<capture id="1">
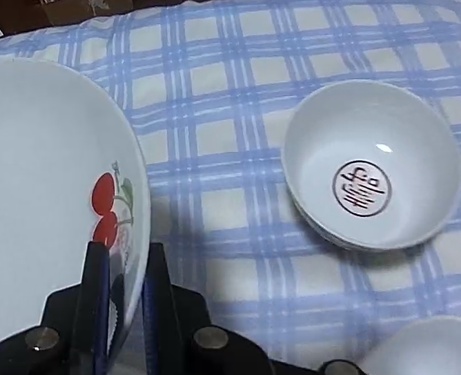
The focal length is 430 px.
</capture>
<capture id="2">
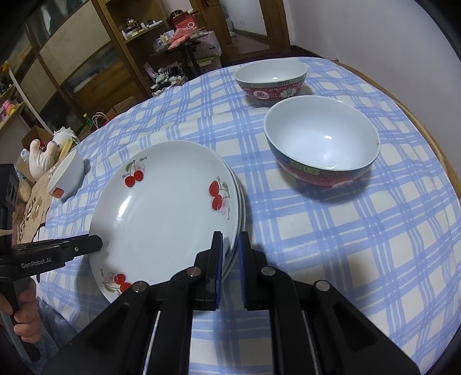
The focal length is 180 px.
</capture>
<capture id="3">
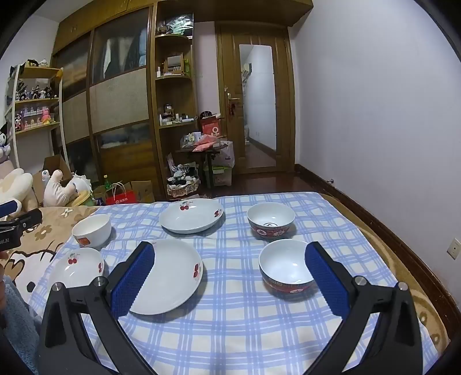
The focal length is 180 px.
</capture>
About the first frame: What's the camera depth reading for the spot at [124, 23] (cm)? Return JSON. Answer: {"answer_cm": 37.4}
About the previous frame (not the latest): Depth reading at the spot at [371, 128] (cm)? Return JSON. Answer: {"answer_cm": 12.1}
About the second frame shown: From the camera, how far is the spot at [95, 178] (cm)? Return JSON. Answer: {"answer_cm": 27.8}
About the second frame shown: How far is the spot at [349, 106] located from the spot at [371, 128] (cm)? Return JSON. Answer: {"answer_cm": 3.8}
